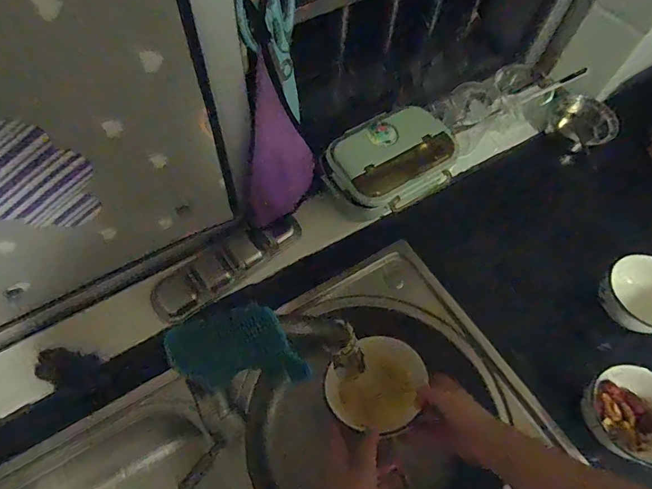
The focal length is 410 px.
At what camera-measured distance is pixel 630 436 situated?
572 mm

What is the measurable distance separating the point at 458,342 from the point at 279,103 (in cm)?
43.1

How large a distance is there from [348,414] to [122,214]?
405 mm

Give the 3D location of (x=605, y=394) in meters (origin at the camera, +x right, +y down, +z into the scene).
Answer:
(0.376, 0.202, 0.588)

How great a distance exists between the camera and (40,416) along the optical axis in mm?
641

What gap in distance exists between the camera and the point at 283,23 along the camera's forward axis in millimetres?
452

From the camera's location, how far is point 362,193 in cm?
67.7

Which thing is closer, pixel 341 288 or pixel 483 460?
pixel 483 460

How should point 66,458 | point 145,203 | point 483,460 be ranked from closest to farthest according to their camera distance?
point 483,460
point 145,203
point 66,458

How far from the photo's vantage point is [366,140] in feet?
2.301

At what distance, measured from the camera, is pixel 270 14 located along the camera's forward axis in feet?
1.412

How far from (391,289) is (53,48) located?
0.535 m

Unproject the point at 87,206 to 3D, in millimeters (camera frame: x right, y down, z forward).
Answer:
(-292, -47, 481)

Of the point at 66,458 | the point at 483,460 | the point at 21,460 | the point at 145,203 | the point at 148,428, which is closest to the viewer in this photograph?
the point at 483,460

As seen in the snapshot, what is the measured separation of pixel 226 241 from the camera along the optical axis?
0.664 meters

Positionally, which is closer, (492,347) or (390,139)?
(492,347)

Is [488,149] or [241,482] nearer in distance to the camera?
[241,482]

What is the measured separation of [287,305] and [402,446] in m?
0.254

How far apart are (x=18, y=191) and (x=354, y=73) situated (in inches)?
22.30

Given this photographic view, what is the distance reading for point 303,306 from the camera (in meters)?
0.653

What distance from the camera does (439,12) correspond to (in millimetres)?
792

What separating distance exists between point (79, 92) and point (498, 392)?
25.21 inches

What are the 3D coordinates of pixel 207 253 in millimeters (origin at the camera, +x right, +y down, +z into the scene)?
(-194, 13, 653)
